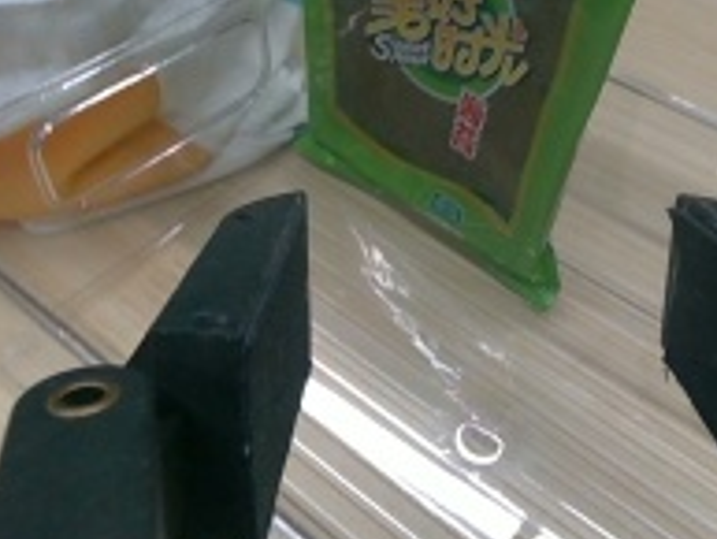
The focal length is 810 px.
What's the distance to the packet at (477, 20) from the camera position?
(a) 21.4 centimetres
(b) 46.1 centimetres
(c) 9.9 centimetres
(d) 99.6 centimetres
(a) 21.4 centimetres
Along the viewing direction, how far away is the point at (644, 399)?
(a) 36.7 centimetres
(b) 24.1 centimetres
(b) 24.1 centimetres
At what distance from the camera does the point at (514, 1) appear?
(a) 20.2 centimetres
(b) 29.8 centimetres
(a) 20.2 centimetres
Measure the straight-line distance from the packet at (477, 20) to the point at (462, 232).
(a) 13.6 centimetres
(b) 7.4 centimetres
(b) 7.4 centimetres
